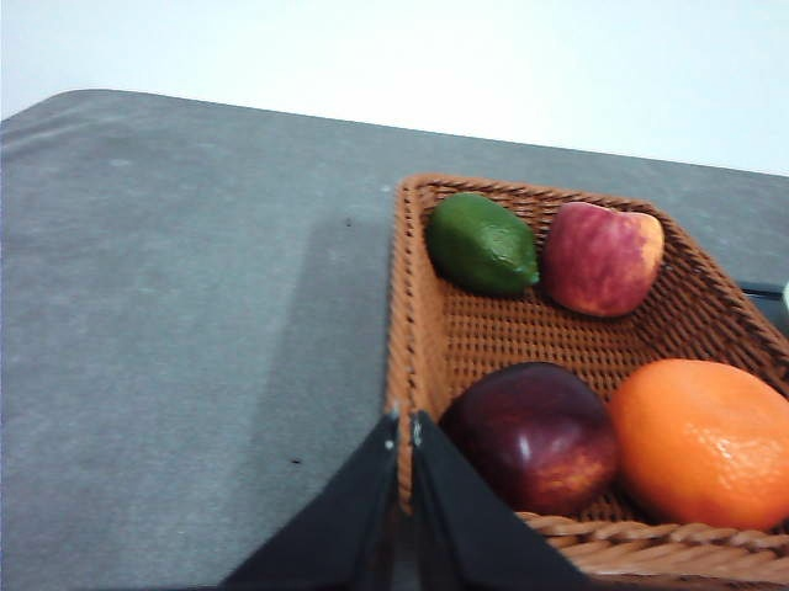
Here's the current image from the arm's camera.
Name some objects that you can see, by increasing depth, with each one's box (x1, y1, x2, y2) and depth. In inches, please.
1. dark purple fruit: [439, 362, 618, 515], 7.8 in
2. orange fruit: [609, 360, 789, 529], 8.2 in
3. brown wicker basket: [387, 174, 789, 587], 12.9 in
4. green avocado: [425, 192, 539, 297], 13.8 in

